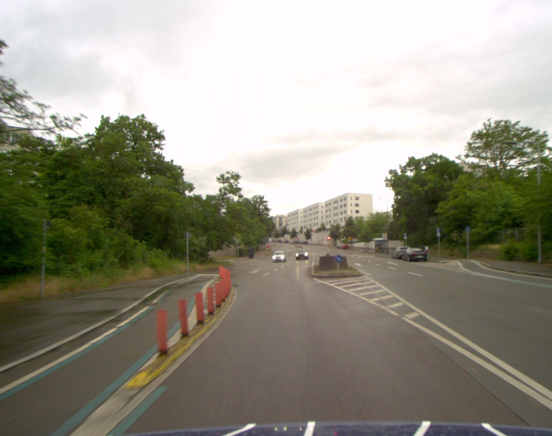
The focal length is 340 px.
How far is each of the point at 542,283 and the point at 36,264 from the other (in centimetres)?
1908

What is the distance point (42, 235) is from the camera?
41.9 feet

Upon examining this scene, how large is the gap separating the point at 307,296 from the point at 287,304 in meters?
1.64

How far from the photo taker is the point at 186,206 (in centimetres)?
3243

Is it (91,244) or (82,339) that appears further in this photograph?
(91,244)

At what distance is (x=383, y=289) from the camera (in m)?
12.6

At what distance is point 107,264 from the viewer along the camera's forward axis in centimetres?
1828

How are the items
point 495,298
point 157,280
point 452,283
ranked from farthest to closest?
point 157,280 > point 452,283 > point 495,298

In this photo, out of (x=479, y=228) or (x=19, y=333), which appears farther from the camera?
(x=479, y=228)

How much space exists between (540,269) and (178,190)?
30.8 meters

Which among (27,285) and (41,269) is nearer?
(27,285)

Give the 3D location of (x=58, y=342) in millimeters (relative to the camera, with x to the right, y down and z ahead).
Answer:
(-4029, 2377, 6695)

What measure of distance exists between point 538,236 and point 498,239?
8.57 m

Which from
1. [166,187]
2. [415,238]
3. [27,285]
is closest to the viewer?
[27,285]

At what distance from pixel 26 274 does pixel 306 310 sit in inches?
455

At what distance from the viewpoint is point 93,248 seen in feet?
64.2

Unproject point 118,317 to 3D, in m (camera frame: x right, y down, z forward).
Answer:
(-4.02, 2.60, 9.11)

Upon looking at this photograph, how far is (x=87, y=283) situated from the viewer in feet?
50.5

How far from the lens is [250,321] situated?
7.98 m

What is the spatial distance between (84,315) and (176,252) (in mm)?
22117

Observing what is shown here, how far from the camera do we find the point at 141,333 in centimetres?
732

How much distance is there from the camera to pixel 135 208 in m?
31.5

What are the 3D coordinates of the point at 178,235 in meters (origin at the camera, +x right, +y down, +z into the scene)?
(-8.30, 1.64, 30.88)
